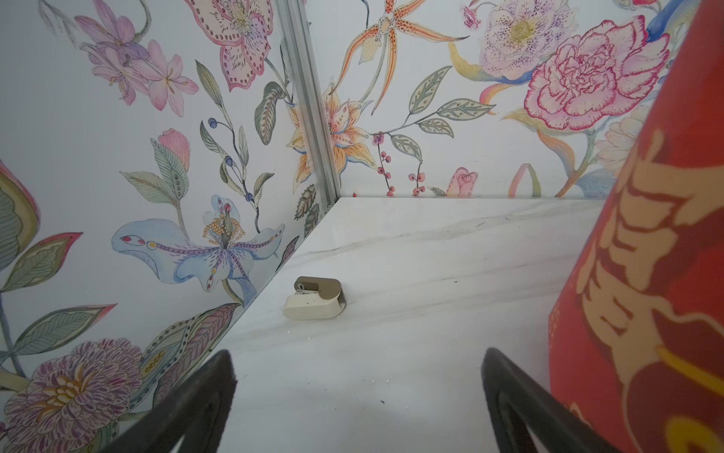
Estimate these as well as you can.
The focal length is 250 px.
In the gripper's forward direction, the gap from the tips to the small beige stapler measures 15 centimeters.
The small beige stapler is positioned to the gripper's left.
